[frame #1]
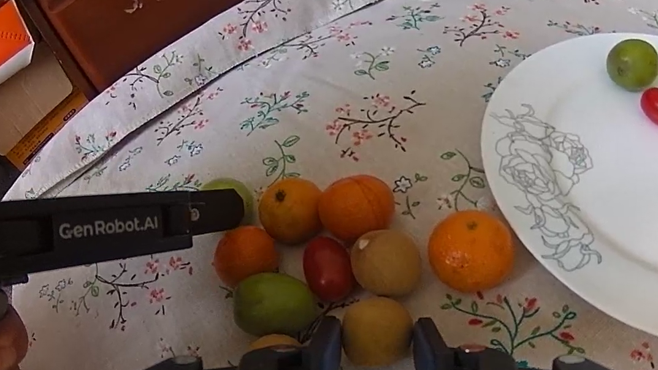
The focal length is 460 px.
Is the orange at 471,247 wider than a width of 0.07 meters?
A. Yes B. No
B
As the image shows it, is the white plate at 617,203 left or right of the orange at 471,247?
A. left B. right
B
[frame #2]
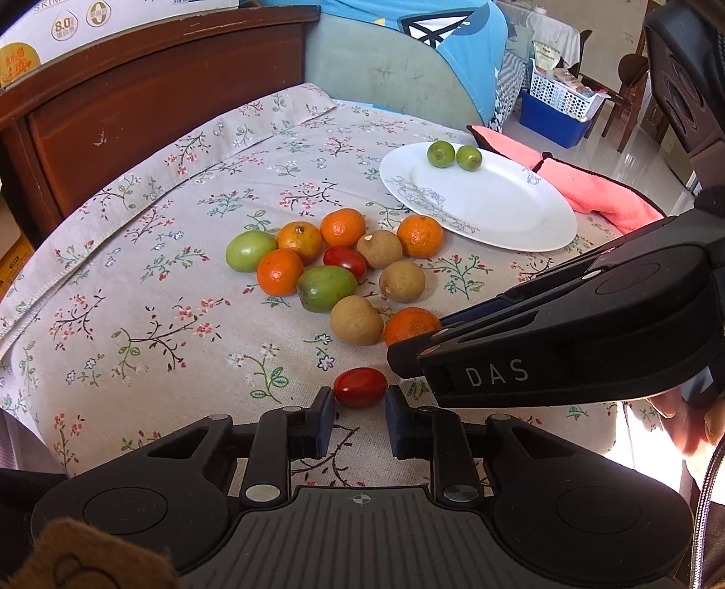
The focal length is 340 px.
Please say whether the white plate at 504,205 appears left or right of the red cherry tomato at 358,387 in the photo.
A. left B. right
B
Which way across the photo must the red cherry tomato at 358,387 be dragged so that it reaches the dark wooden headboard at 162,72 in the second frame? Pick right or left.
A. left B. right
A
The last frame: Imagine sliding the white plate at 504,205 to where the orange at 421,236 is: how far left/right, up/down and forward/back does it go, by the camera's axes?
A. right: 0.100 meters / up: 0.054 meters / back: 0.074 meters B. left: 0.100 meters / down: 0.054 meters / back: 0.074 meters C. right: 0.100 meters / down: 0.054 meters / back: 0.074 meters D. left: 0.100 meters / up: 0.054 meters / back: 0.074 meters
B
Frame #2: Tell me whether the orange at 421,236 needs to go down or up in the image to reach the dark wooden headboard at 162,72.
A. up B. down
A
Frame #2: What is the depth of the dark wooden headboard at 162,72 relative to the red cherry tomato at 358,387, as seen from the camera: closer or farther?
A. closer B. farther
B
